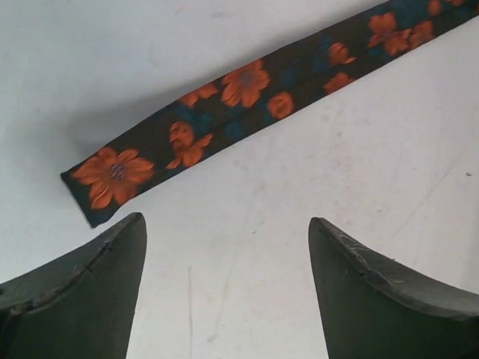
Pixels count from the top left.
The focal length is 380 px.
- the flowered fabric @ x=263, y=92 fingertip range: 16.6cm
